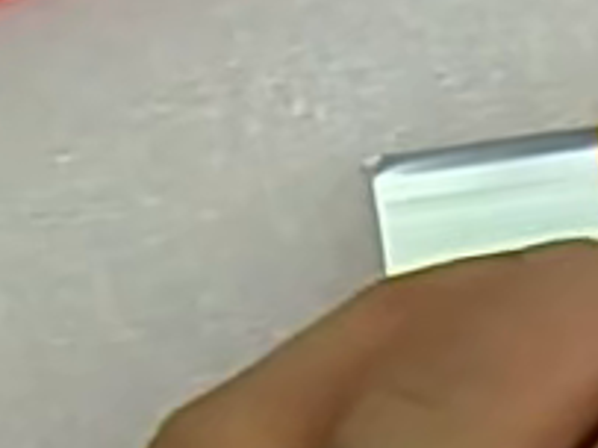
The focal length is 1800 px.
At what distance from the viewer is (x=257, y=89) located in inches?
7.28

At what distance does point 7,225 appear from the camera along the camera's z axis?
0.186m

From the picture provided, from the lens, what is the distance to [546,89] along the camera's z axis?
182 millimetres

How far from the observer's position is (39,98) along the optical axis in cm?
18.7

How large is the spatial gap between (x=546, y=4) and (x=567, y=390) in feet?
0.189

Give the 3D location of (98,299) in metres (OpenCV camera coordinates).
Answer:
(-0.020, 0.008, 0.185)

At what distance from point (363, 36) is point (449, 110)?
0.012 m

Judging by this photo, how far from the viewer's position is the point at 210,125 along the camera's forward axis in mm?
185

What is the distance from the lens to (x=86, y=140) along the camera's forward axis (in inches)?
7.34

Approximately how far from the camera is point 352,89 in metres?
0.184

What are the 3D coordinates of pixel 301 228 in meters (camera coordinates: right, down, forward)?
(0.000, 0.000, 0.182)

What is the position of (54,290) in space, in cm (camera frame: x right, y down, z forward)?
(-2.5, 0.7, 18.5)

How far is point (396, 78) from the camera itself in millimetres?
183

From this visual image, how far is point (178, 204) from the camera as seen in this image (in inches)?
7.27
